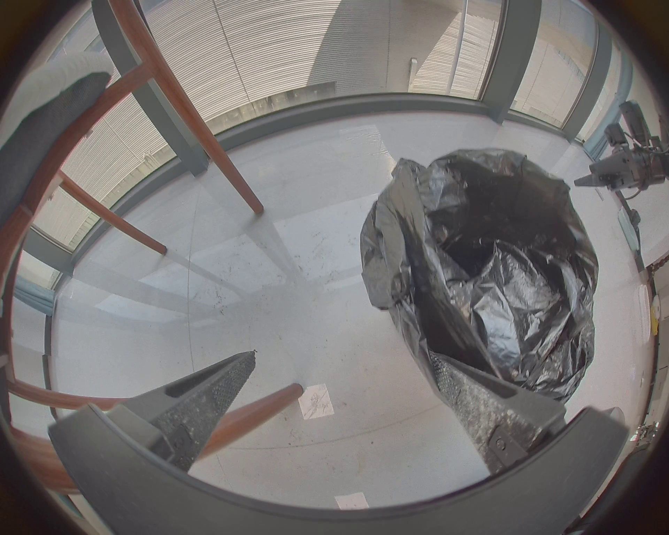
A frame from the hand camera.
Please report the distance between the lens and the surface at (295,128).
Around 22.2 in.

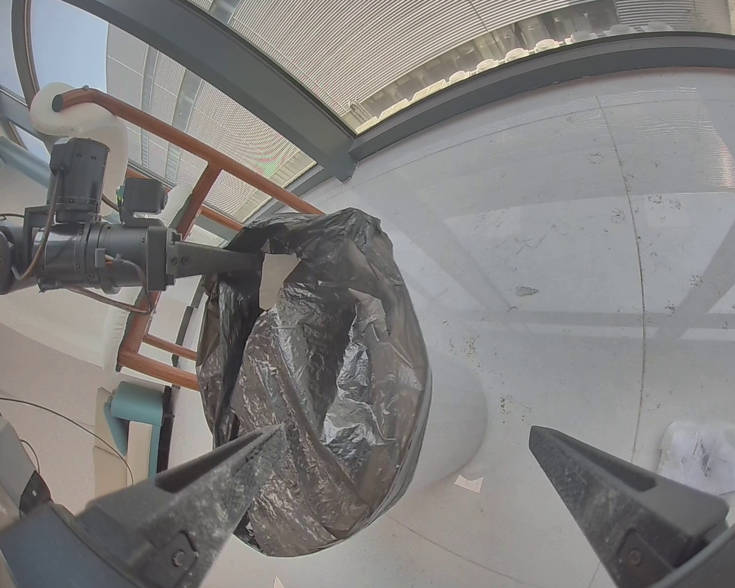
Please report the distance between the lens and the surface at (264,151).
Around 39.6 in.

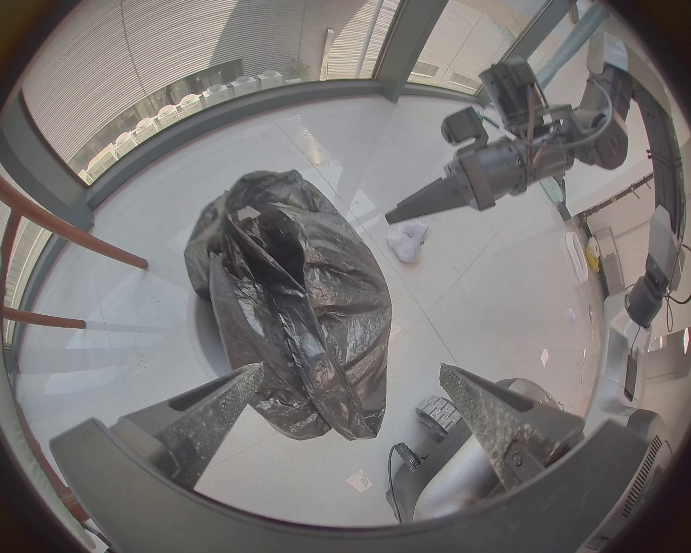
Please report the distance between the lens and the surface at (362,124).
Around 24.4 in.

